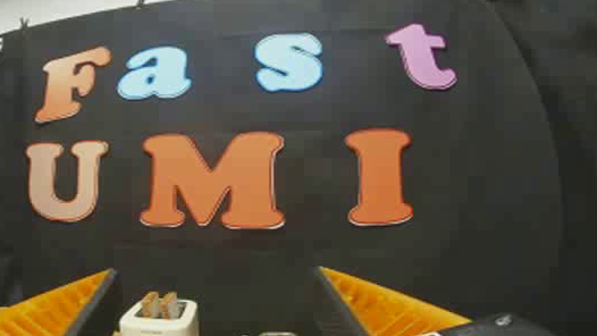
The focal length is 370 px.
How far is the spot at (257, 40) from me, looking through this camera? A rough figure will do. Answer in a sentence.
Seen from the camera, the spot at (257, 40) lies at a depth of 41 inches.

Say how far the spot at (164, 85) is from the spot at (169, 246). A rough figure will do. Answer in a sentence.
The 3D distance between the spot at (164, 85) and the spot at (169, 246) comes to 21 inches.

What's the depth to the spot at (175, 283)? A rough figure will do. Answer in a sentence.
The estimated depth of the spot at (175, 283) from the camera is 37 inches.

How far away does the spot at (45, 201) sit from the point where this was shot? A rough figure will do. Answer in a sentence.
Measured from the camera, the spot at (45, 201) is 37 inches away.

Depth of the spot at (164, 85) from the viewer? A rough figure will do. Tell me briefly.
The depth of the spot at (164, 85) is 40 inches.

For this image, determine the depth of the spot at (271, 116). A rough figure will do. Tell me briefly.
The depth at the spot at (271, 116) is 39 inches.

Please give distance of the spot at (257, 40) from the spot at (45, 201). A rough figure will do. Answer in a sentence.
As the crow flies, the spot at (257, 40) to the spot at (45, 201) is 34 inches.

